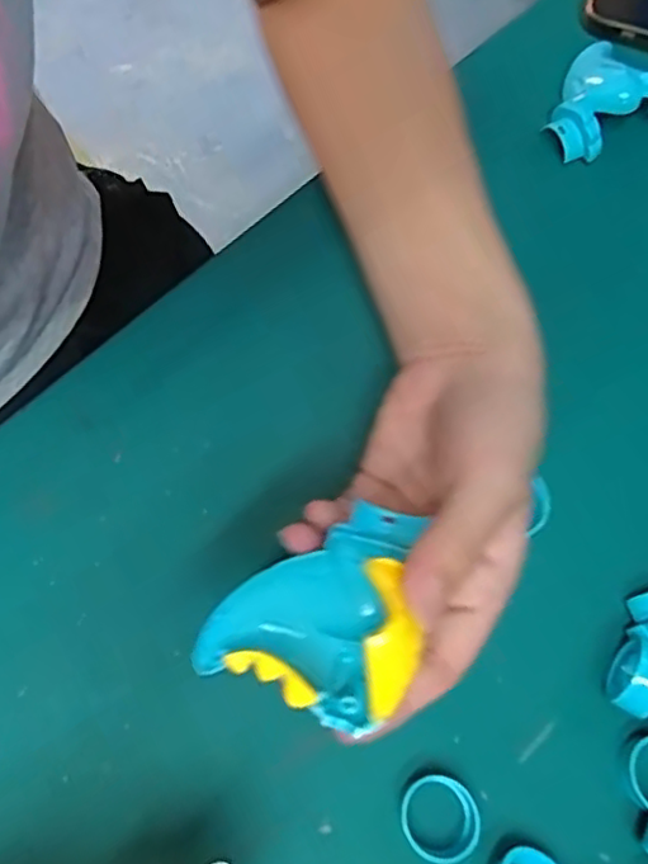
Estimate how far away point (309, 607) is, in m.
0.210
